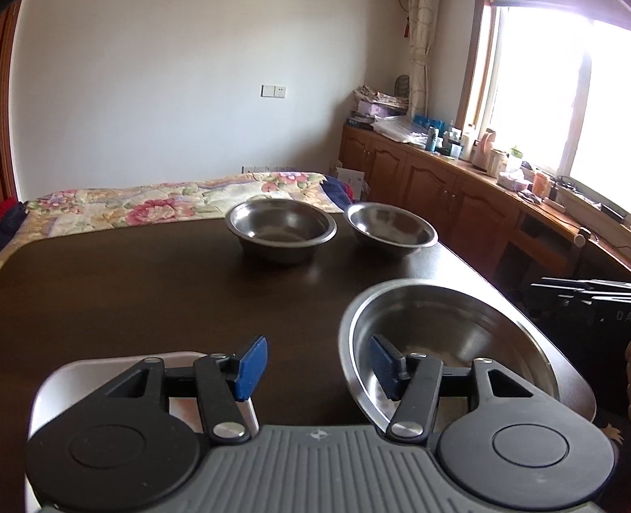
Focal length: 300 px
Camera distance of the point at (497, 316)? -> 0.7 feet
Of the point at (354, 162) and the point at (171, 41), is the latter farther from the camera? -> No
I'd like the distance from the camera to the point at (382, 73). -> 6.5 feet
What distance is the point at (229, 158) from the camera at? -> 6.4 feet
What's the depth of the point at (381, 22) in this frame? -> 5.7 feet
